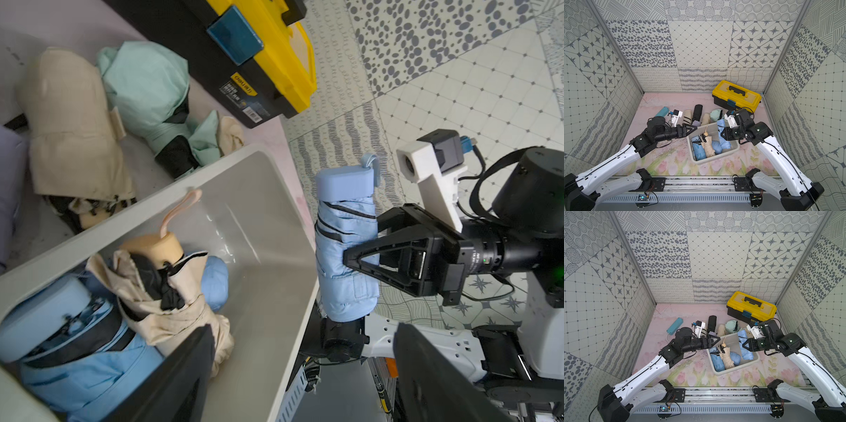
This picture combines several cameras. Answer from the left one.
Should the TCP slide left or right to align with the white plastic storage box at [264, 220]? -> Left.
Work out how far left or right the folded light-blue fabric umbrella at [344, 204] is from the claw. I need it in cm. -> For the folded light-blue fabric umbrella at [344, 204]: 3.8cm right.
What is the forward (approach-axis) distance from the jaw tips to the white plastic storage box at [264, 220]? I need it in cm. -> It's 25.8cm.
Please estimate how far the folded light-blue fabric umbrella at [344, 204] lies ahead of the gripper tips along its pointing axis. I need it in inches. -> 5.5in ahead.
